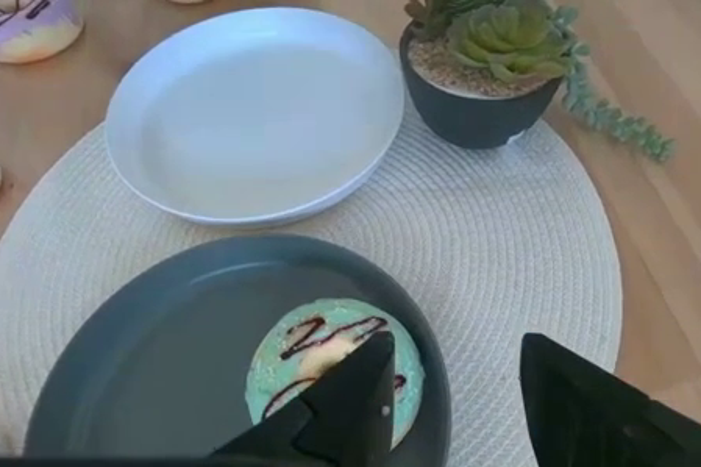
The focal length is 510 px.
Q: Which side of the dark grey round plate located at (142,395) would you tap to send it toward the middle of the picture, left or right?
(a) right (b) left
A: b
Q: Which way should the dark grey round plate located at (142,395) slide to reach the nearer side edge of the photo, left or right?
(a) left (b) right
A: a
